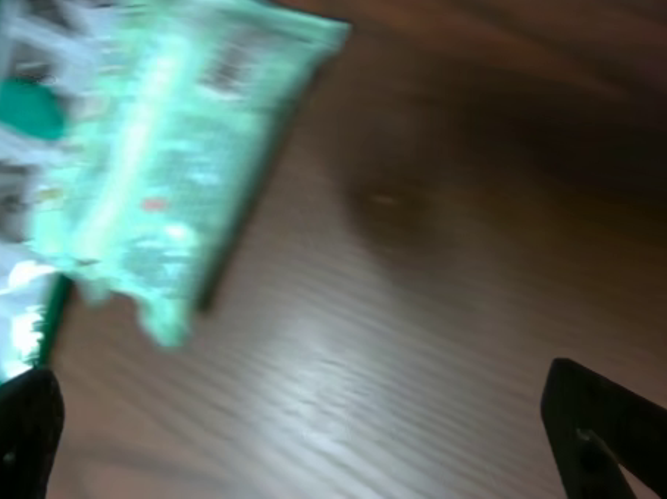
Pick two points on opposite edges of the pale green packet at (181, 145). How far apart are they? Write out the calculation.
Physical size ≈ 6.9 cm
Edge pixels: (96, 100), (253, 184)
Size in pixels = √((253 - 96)² + (184 - 100)²) = 178 px
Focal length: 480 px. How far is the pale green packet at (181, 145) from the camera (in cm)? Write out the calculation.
Distance = focal length · physical size / size in pixels = 480 · 6.9 / 178 = 18.6 cm
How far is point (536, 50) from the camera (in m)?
0.15
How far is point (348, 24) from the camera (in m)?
0.17
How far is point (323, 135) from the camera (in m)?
0.17
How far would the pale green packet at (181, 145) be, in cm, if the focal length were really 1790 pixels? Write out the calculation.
Distance = focal length · physical size / size in pixels = 1790 · 6.9 / 178 = 69.4 cm
